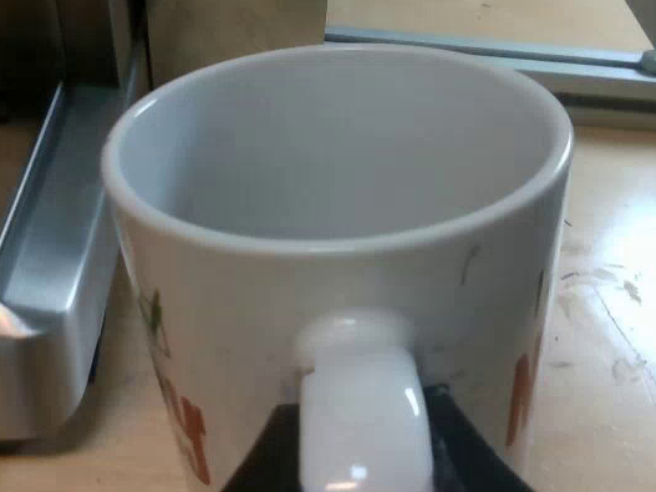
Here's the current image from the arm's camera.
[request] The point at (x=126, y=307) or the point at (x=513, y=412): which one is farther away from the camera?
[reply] the point at (x=126, y=307)
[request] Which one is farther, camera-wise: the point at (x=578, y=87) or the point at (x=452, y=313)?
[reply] the point at (x=578, y=87)
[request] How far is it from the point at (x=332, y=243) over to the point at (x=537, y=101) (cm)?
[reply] about 6.1 cm
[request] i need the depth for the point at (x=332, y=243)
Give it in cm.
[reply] about 10.5 cm
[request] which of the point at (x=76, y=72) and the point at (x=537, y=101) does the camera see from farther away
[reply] the point at (x=76, y=72)
